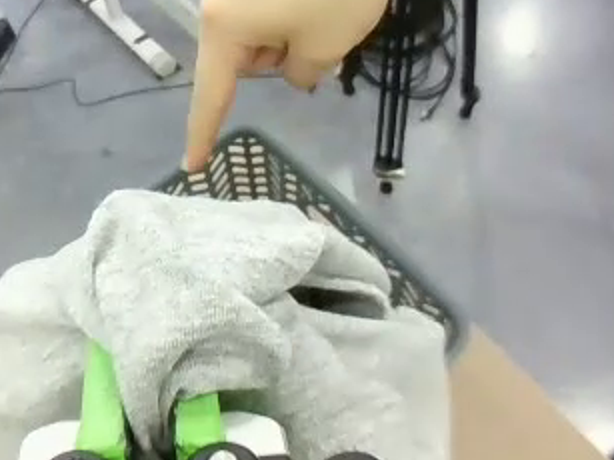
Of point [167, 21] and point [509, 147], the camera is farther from point [167, 21].
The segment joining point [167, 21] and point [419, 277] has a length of 1.7 meters.
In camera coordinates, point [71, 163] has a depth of 1.7 meters.
